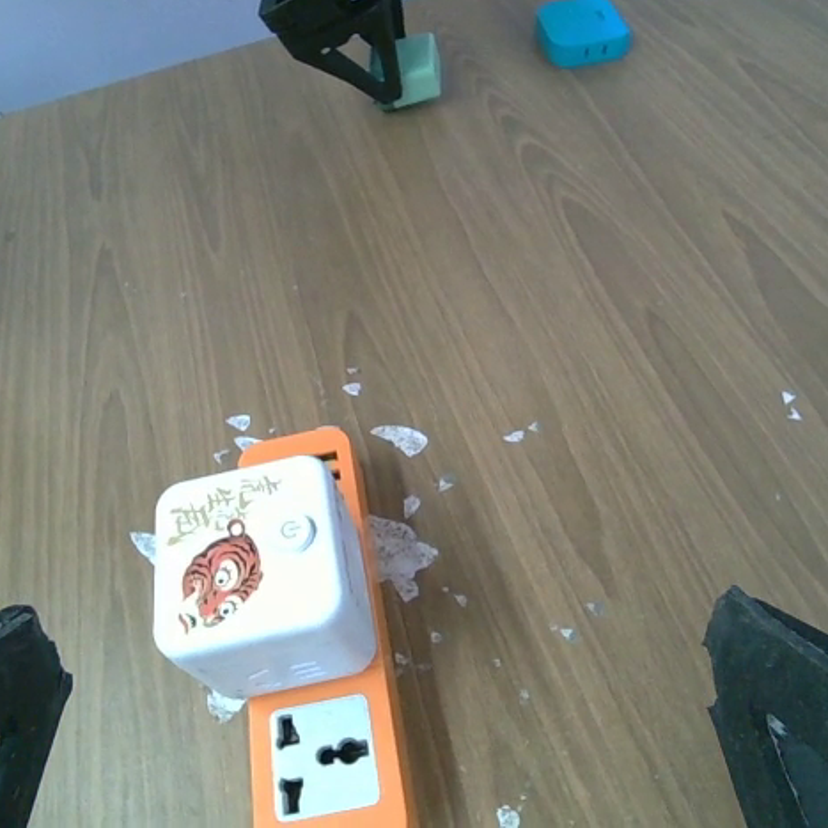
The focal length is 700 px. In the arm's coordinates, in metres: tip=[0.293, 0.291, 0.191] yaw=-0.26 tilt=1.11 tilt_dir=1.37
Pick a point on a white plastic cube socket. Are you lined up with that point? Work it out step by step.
White plastic cube socket: at (261, 596)
Spot straight below the gripper: (444, 809)
Error right in the image ≈ -0.045 m
Error up in the image ≈ 0.043 m
Image right, in the arm's axes = (cos(yaw), sin(yaw)) = (cos(-0.26), sin(-0.26)) = (0.966, -0.257)
Image up, in the arm's axes = (-sin(yaw), cos(yaw)) = (0.257, 0.966)
Move = error right × image right + error up × image up = -0.045 × (0.966, -0.257) + 0.043 × (0.257, 0.966) = (-0.032, 0.053) m
New position = tip + move = (0.293, 0.291) + (-0.032, 0.053) = (0.261, 0.344) m
Distance to move = √((-0.032)² + 0.053²) = 0.062 m
Lined up (within 0.02 m)? 0.062 ≥ 0.02, so no
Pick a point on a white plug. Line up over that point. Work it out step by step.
White plug: at (325, 766)
Spot straight below the gripper: (444, 809)
Error right in the image ≈ -0.037 m
Error up in the image ≈ 0.010 m
Image right, in the arm's axes = (cos(yaw), sin(yaw)) = (cos(-0.26), sin(-0.26)) = (0.966, -0.257)
Image up, in the arm's axes = (-sin(yaw), cos(yaw)) = (0.257, 0.966)
Move = error right × image right + error up × image up = -0.037 × (0.966, -0.257) + 0.010 × (0.257, 0.966) = (-0.033, 0.019) m
New position = tip + move = (0.293, 0.291) + (-0.033, 0.019) = (0.260, 0.310) m
Distance to move = √((-0.033)² + 0.019²) = 0.038 m
Lined up already (within 0.02 m)? 0.038 ≥ 0.02, so no
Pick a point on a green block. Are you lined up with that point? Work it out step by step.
Green block: at (419, 57)
Spot straight below the gripper: (444, 809)
Error right in the image ≈ 0.012 m, ignoring height (the point only appears left of the landing spot because of the viewpoint)
Error up in the image ≈ 0.430 m
Image right, in the arm's axes = (cos(yaw), sin(yaw)) = (cos(-0.26), sin(-0.26)) = (0.966, -0.257)
Image up, in the arm's axes = (-sin(yaw), cos(yaw)) = (0.257, 0.966)
Move = error right × image right + error up × image up = 0.012 × (0.966, -0.257) + 0.430 × (0.257, 0.966) = (0.122, 0.412) m
New position = tip + move = (0.293, 0.291) + (0.122, 0.412) = (0.415, 0.703) m
Distance to move = √(0.122² + 0.412²) = 0.430 m
Lined up (within 0.02 m)? 0.430 ≥ 0.02, so no
